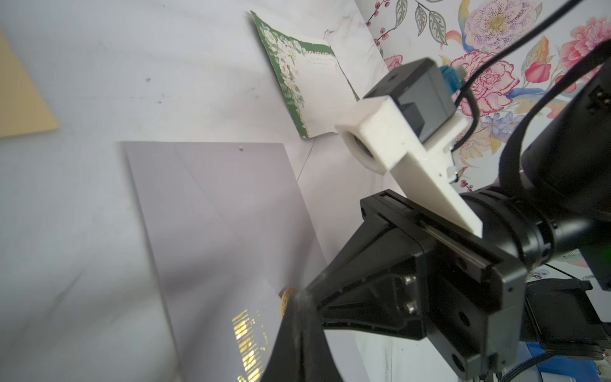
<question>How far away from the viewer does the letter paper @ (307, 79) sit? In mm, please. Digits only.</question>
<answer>249</answer>
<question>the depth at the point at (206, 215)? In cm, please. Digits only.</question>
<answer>12.1</answer>
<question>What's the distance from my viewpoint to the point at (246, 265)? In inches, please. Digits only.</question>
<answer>5.0</answer>
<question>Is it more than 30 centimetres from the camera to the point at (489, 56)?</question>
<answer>Yes</answer>
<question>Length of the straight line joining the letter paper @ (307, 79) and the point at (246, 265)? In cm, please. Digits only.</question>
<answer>20.5</answer>
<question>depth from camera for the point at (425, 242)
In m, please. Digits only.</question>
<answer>0.114</answer>
